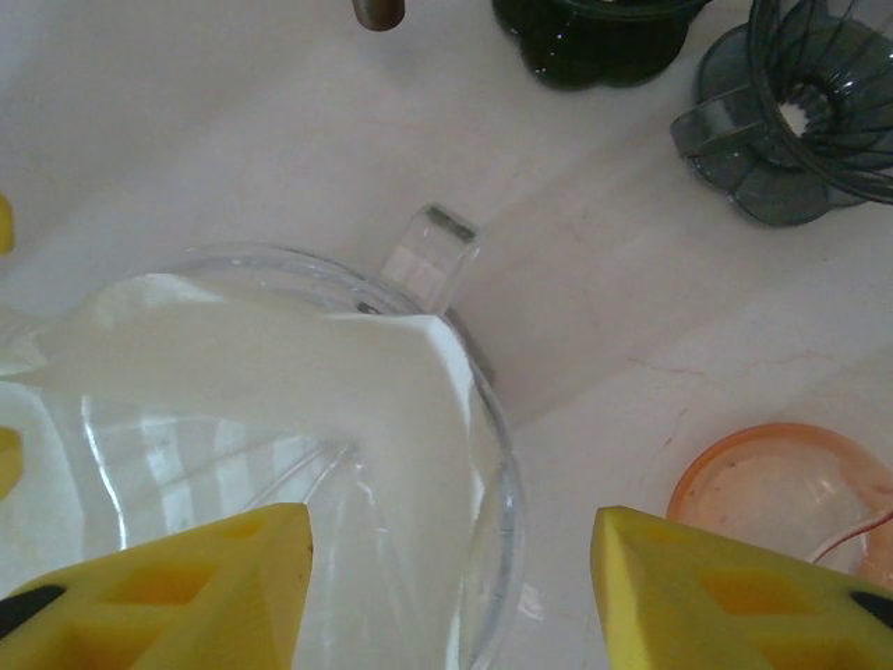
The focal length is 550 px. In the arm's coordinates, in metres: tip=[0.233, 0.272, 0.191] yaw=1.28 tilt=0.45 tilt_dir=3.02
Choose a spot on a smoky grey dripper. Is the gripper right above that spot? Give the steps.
Smoky grey dripper: at (823, 113)
Where the gripper would land: (477, 395)
Error right in the picture ≈ 0.152 m
Error up in the picture ≈ 0.129 m
Picture right, in the arm's axes = (cos(yaw), sin(yaw)) = (cos(1.28), sin(1.28)) = (0.287, 0.958)
Picture up, in the arm's axes = (-sin(yaw), cos(yaw)) = (-0.958, 0.287)
Move = error right × picture right + error up × picture up = 0.152 × (0.287, 0.958) + 0.129 × (-0.958, 0.287) = (-0.080, 0.183) m
Goal = tip + move = (0.233, 0.272) + (-0.080, 0.183) = (0.153, 0.455) m
Distance to move = √((-0.080)² + 0.183²) = 0.200 m
Lined up (within 0.02 m)? 0.200 ≥ 0.02, so no
